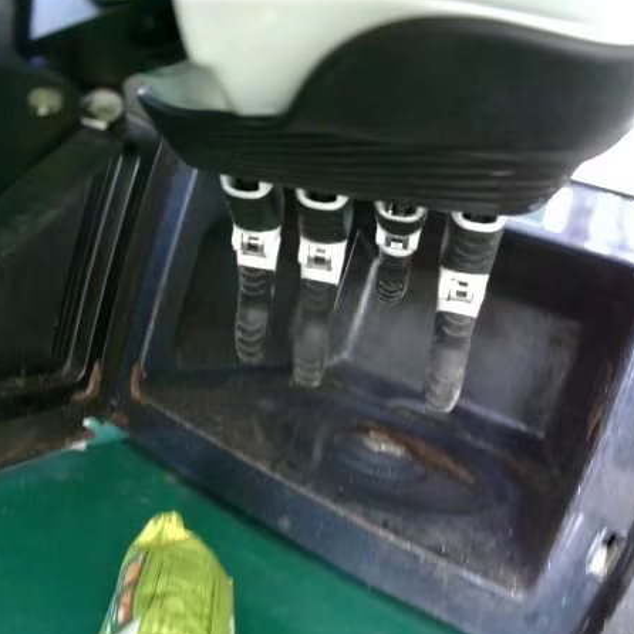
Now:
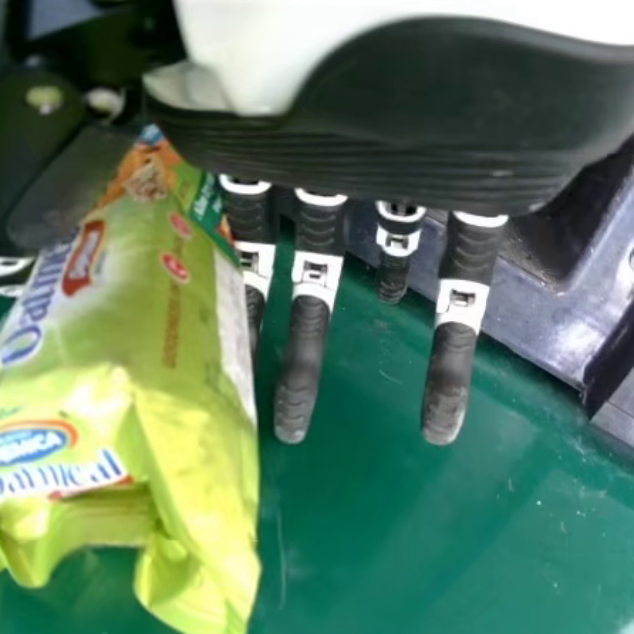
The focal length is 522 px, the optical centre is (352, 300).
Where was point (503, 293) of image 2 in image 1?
[479, 604]
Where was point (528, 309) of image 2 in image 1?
[500, 614]
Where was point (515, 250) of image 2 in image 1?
[495, 558]
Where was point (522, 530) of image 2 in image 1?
out of view
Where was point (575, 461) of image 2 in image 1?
out of view
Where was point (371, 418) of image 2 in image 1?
out of view
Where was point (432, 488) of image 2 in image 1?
out of view
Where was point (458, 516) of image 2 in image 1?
out of view
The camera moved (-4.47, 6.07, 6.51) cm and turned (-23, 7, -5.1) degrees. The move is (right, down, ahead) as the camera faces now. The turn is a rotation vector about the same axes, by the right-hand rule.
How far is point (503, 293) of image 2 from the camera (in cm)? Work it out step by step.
Match in image 1: (479, 604)
Lens distortion: too large to triangulate
Depth ≈ 23.3 cm
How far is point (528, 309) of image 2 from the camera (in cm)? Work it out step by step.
Match in image 1: (500, 614)
Lens distortion: too large to triangulate
Depth ≈ 23.1 cm
